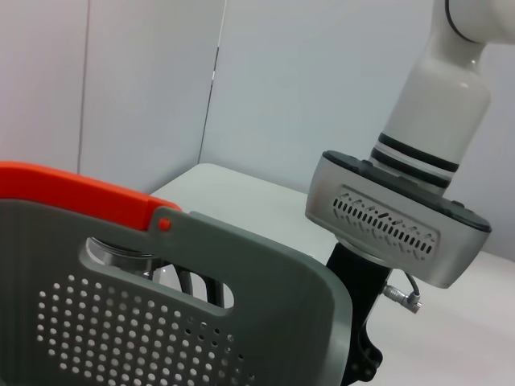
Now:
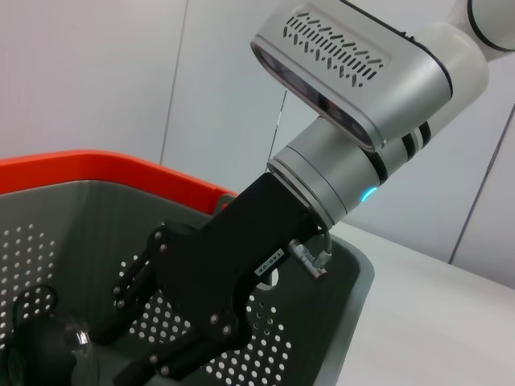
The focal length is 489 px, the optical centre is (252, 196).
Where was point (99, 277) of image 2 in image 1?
[14, 312]
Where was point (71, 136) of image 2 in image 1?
out of view
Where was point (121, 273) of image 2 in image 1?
[42, 305]
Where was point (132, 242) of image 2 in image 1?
[50, 268]
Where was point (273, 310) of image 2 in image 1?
[230, 337]
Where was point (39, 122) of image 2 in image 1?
out of view
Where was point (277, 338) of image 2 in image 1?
[237, 367]
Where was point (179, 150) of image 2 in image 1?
[101, 130]
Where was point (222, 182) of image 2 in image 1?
[155, 157]
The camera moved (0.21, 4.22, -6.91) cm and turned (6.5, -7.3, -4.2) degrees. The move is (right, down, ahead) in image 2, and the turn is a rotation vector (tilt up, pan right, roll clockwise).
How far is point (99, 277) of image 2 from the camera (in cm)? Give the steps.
Same point in image 1: (14, 312)
Lens distortion: small
With the camera's turn undone = (14, 312) rotated by (-6.5, 7.3, 4.2) degrees = (71, 349)
Parallax in y = 349 - 277 = 72 px
Pixels from centre = 349 - 196 = 153 px
Depth = (focal length * move down - pixels from centre * move ahead) / parallax = (489 * 4.22 - 153 * (-6.91)) / 72 = (2063.58 - (-1057.23)) / 72 = 3120.81 / 72 = 43.3 cm
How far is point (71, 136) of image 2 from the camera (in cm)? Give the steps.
Same point in image 1: out of view, so can't triangulate
Depth by eye: about 48.3 cm
